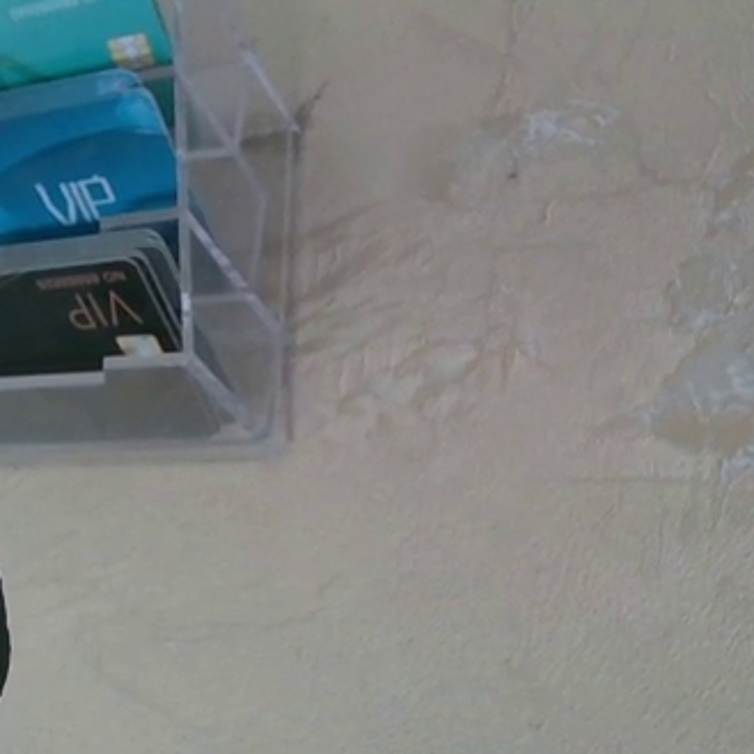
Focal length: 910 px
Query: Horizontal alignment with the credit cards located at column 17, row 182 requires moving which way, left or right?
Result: Left.
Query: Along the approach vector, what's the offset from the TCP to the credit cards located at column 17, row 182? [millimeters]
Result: 143 millimeters.
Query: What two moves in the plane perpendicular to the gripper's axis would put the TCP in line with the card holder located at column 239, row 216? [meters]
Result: Left by 0.044 meters; down by 0.024 meters.
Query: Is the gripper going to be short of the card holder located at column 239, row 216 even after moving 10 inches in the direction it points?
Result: No.
